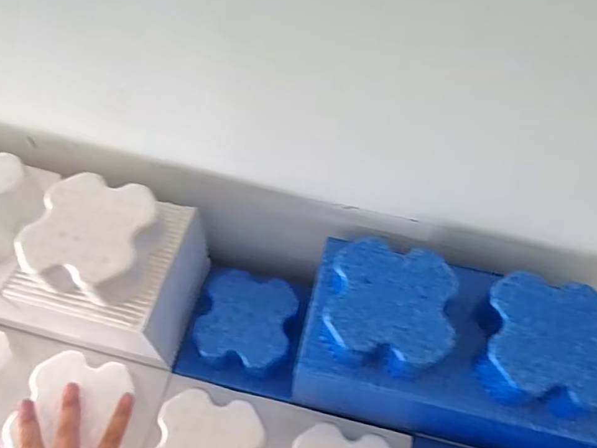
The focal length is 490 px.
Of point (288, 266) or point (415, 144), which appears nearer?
point (288, 266)

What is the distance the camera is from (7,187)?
0.51 meters

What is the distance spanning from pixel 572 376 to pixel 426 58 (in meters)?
0.80

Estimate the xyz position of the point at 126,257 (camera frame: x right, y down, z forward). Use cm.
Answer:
(-16.3, 3.1, 46.5)

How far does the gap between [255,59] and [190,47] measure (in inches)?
5.78

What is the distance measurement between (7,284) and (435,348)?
0.43 metres

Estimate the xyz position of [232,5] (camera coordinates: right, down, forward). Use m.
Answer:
(-0.138, -0.458, 1.010)

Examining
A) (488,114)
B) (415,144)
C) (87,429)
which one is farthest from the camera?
(415,144)

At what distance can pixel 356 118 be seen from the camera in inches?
44.02

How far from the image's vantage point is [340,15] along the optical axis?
1.06 meters

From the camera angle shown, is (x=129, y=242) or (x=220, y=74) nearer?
(x=129, y=242)

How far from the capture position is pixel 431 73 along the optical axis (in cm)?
104.9

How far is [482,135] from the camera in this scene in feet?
3.25

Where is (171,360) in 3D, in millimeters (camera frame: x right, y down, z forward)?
(-157, 170, 613)

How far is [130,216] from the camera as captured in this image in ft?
1.60

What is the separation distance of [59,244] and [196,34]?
0.67 meters

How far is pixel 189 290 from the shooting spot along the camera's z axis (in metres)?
0.62

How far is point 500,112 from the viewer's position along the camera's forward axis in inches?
38.03

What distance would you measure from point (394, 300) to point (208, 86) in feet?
2.45

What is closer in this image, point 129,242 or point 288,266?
point 129,242

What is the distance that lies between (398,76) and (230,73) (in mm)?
377

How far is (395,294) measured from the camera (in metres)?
0.46

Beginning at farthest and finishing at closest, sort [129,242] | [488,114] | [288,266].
[488,114]
[288,266]
[129,242]
